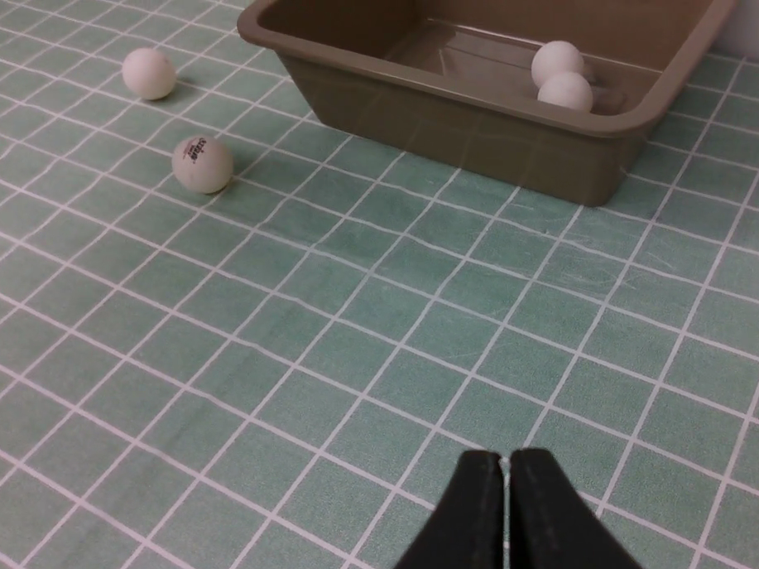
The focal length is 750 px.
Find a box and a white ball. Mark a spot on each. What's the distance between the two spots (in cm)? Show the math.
Box: pixel (435, 114), depth ≈ 50.1 cm
White ball: pixel (149, 73), depth ≈ 63.0 cm
Difference across the image ≈ 25.6 cm
Depth difference = 63.0 - 50.1 = 12.9 cm
Total distance = √(difference across the image² + depth difference²) = √(25.6² + 12.9²) = 28.7 cm
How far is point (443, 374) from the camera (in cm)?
43.5
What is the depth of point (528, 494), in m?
0.099
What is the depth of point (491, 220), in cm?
51.5
